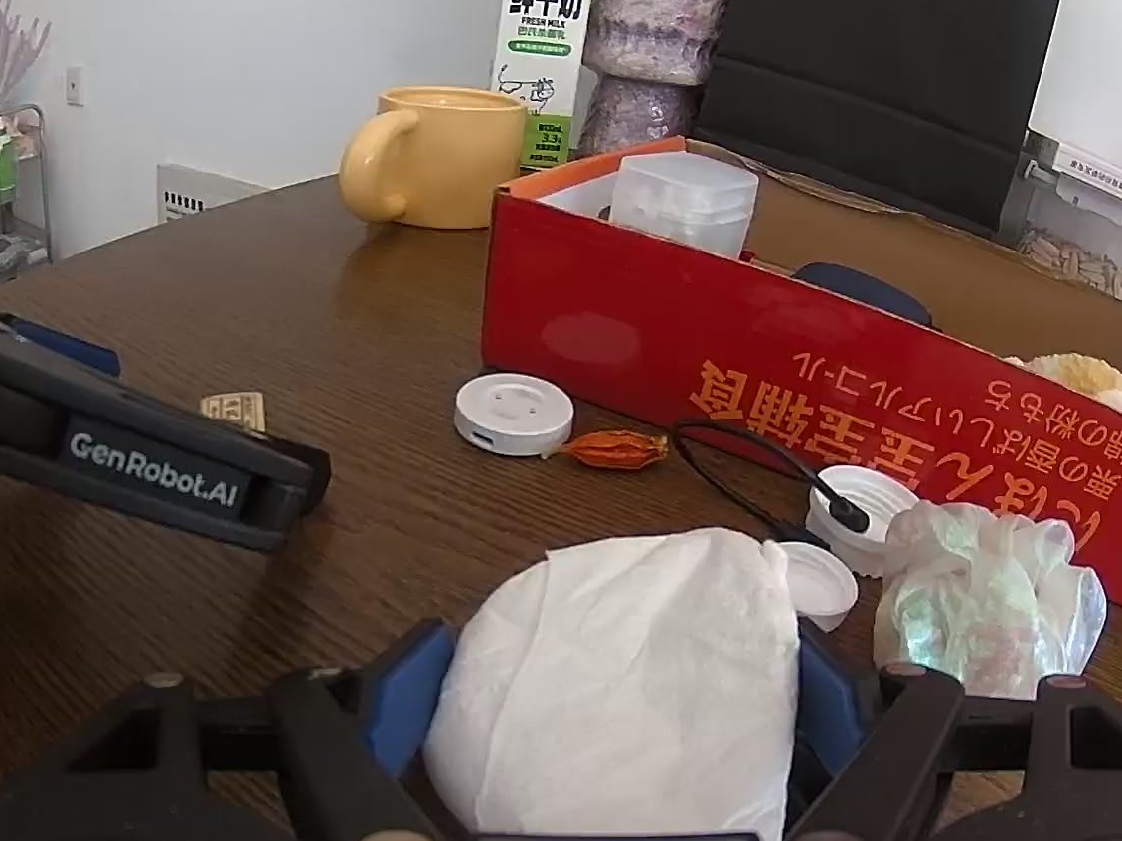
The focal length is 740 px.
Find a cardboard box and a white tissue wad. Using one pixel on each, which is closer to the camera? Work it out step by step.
Cardboard box: at (645, 327), depth: about 25.2 cm
White tissue wad: at (623, 686), depth: about 12.0 cm
Compare the depths: 12.0 < 25.2
Closer: white tissue wad
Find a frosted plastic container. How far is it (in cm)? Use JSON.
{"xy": [678, 197], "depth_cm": 26.6}
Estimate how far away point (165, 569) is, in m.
0.170
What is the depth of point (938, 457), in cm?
23.3
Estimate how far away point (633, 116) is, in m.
0.587
